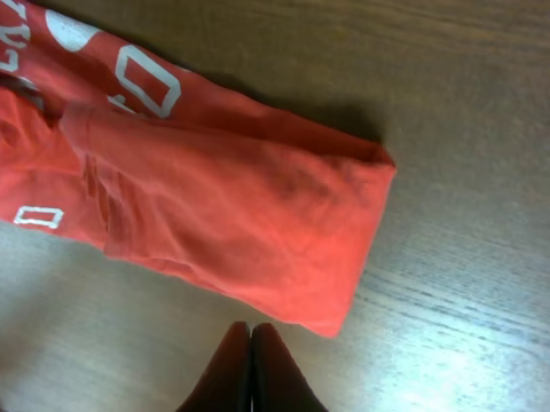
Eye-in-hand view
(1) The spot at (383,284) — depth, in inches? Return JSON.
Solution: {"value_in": 10.4}
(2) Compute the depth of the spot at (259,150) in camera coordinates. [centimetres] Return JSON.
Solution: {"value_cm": 21.2}
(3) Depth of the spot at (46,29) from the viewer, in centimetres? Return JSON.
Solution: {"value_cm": 24.5}
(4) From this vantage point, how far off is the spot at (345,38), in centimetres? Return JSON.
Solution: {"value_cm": 22.0}
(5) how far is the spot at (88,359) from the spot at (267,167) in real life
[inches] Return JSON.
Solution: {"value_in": 11.4}
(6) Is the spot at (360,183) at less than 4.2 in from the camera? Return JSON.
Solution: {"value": false}
